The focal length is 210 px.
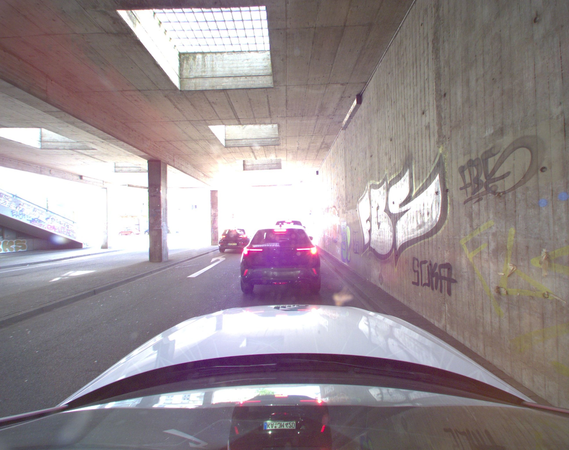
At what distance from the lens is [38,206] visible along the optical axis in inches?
567

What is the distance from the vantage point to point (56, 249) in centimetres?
1500

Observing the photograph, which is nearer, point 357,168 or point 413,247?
point 413,247

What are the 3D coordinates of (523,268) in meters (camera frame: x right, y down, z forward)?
(2.06, 0.39, 1.87)

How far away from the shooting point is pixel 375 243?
495 cm

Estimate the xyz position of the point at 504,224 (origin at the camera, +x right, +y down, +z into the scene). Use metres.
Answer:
(2.04, 0.01, 2.01)

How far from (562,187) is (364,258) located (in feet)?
14.2

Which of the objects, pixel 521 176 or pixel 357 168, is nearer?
pixel 521 176

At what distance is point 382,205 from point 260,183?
1341 centimetres

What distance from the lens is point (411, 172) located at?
11.3 ft

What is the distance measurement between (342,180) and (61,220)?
59.9ft

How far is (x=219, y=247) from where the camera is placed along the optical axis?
1405 cm

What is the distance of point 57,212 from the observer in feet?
51.3

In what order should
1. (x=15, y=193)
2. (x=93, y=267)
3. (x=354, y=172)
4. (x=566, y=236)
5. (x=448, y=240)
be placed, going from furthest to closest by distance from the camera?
(x=15, y=193) → (x=93, y=267) → (x=354, y=172) → (x=448, y=240) → (x=566, y=236)

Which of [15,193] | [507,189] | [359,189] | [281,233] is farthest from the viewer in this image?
[15,193]

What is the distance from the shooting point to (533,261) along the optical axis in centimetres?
177

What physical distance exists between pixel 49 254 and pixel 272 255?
15926 millimetres

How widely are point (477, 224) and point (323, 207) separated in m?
9.56

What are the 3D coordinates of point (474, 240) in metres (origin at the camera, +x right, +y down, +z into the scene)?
(2.04, 0.18, 2.33)

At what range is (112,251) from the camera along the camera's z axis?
1483 cm

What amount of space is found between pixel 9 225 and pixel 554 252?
70.4 feet

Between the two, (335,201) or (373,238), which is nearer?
(373,238)

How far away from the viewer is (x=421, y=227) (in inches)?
129
